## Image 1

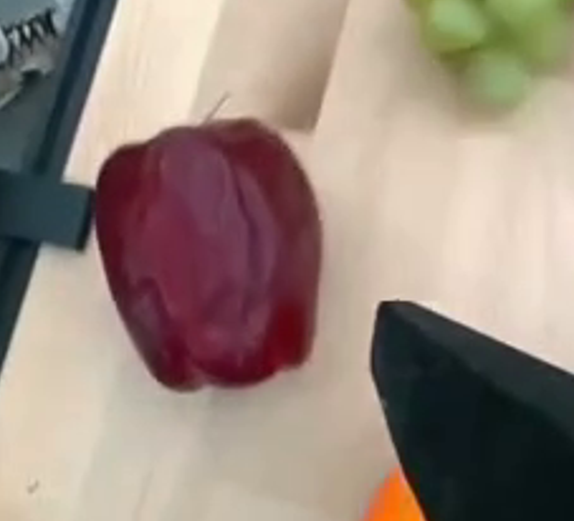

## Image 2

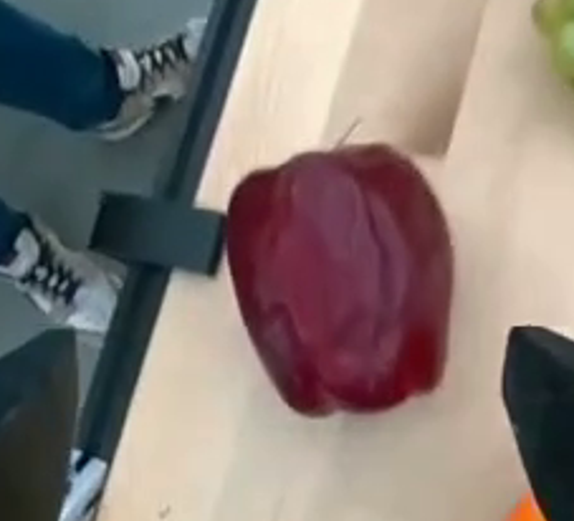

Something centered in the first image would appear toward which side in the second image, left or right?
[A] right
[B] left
[A]
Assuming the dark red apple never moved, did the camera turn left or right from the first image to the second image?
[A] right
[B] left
[B]
